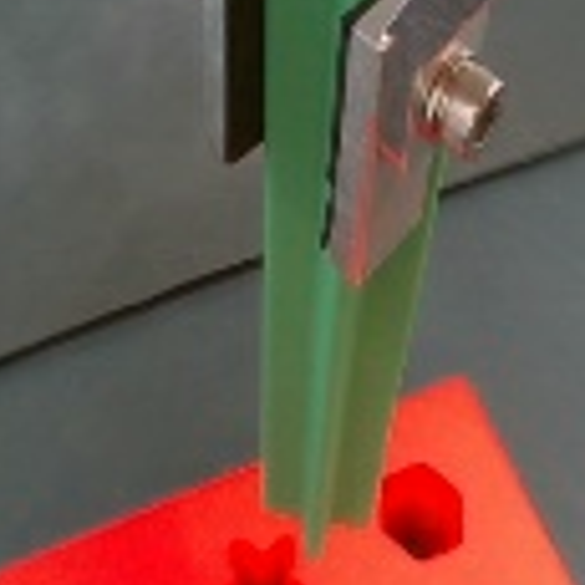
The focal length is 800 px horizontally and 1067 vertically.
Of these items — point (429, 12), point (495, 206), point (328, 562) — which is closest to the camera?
point (429, 12)

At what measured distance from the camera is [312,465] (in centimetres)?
19.9

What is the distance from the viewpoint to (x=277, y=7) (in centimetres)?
13.1

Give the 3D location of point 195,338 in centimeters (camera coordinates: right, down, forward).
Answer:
(-5.3, 1.9, 43.3)

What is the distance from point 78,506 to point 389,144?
11.75 inches

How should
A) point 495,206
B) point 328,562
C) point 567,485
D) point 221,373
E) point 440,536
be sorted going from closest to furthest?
point 328,562
point 440,536
point 567,485
point 221,373
point 495,206

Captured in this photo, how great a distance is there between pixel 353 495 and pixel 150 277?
0.25 metres

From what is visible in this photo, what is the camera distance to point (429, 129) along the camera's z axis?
116 millimetres

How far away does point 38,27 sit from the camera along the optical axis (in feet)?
1.35

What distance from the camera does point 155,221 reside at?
0.43 m

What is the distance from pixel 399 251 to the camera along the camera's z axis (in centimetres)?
15.7

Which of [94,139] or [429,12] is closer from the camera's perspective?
[429,12]

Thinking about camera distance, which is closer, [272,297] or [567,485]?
[272,297]

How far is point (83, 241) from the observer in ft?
1.39

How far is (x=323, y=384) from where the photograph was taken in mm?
178

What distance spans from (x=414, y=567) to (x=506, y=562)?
3.7 cm

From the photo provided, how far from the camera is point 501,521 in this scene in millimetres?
327

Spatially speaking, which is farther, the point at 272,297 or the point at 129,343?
the point at 129,343

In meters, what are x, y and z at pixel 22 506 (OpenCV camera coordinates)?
(-0.130, 0.078, 0.377)

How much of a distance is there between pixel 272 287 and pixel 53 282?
0.911ft

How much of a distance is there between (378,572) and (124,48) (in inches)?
9.67

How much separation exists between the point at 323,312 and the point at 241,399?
250mm

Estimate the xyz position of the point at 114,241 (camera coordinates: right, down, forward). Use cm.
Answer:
(-9.6, -2.0, 42.9)
